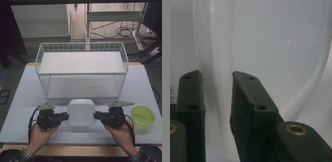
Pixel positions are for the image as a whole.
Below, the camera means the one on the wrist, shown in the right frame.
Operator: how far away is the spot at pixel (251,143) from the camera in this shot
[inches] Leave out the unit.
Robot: 3.3
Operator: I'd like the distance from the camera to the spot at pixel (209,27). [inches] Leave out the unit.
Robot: 3.9
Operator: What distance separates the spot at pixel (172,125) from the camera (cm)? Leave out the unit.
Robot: 7.1
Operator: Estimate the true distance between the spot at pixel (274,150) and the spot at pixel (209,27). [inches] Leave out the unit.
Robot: 2.2
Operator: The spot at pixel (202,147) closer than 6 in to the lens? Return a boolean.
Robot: true
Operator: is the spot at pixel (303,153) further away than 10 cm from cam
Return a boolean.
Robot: false
